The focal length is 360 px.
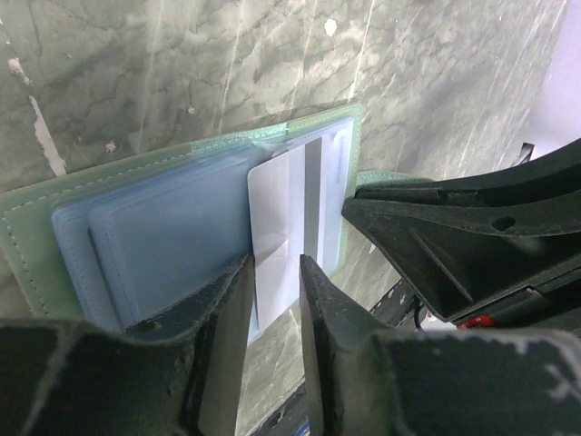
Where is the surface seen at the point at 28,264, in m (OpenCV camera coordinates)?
(-0.071, 0.012, 0.095)

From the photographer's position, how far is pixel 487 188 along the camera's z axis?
0.557 ft

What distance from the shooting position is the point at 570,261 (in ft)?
0.44

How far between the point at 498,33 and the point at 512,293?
252mm

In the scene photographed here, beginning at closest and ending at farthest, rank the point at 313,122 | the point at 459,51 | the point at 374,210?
1. the point at 313,122
2. the point at 374,210
3. the point at 459,51

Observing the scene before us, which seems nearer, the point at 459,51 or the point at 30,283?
the point at 30,283

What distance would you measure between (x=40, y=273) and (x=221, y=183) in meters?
0.06

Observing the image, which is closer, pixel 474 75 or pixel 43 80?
pixel 43 80

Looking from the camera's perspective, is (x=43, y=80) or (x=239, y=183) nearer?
(x=43, y=80)

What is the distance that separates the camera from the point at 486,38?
282mm

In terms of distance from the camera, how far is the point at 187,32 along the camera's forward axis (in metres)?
0.11

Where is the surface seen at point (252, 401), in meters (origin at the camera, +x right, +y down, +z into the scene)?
(-0.023, 0.112, 0.219)

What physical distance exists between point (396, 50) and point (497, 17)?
0.523 feet

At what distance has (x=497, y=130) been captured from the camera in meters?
0.40

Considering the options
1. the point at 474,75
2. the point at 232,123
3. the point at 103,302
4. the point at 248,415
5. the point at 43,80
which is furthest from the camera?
the point at 474,75

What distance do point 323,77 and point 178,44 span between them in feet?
0.24

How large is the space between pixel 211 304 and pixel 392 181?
14.9cm

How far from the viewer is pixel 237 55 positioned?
0.406ft

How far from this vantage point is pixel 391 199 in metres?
0.20

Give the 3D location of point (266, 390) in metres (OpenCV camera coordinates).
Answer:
(-0.015, 0.108, 0.226)

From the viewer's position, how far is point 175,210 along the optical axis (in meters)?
0.12

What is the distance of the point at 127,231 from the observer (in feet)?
0.35

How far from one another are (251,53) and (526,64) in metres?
0.41
